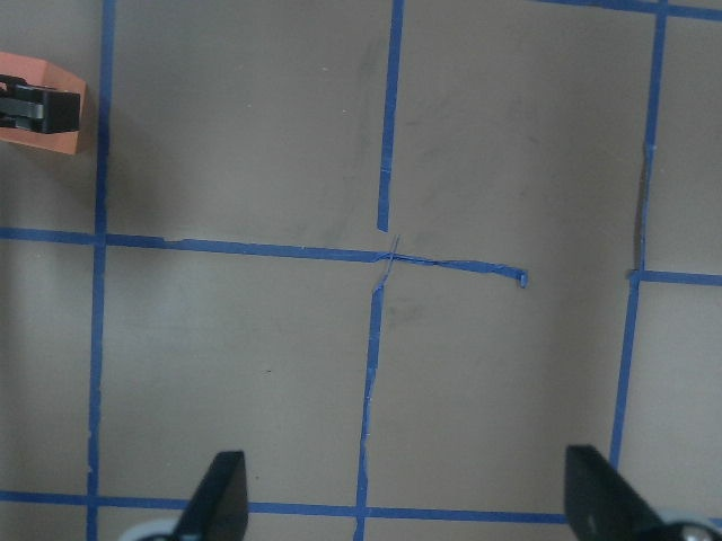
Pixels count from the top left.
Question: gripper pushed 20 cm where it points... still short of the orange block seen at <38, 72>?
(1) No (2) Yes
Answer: (2)

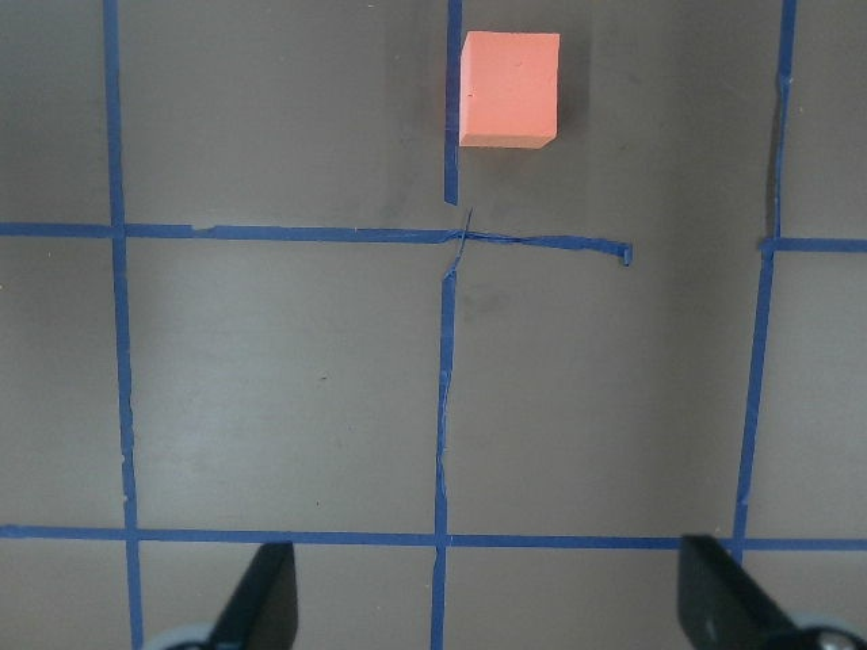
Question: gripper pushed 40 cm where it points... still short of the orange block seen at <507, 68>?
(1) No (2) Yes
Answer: (1)

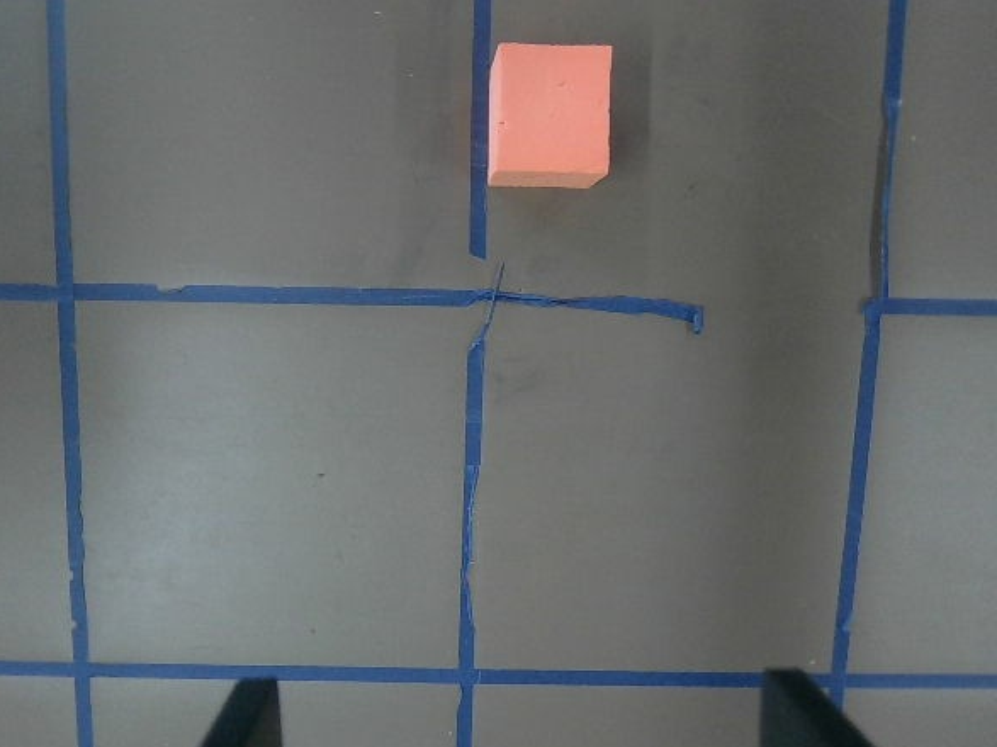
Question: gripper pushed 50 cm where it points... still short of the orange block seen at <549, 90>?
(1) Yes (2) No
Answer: (2)

